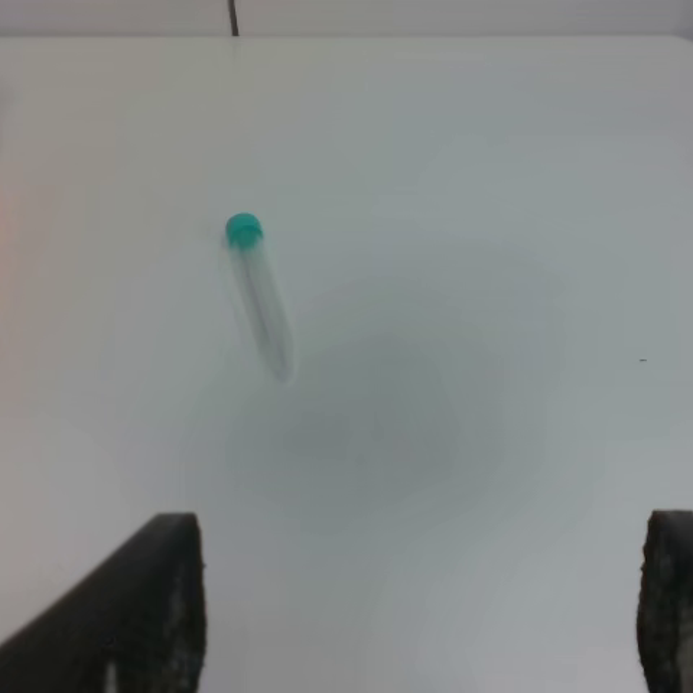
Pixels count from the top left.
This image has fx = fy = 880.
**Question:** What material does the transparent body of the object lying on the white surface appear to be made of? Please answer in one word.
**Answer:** Plastic

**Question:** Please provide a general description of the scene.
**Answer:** A clear, slender tube with a green cap lies on a plain, pale surface that is otherwise almost empty. Two dark, blurred gripper fingers are visible at the lower left and lower right edges of the view. A faint reddish tint appears along the left side.

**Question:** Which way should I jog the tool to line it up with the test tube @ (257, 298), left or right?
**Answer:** left

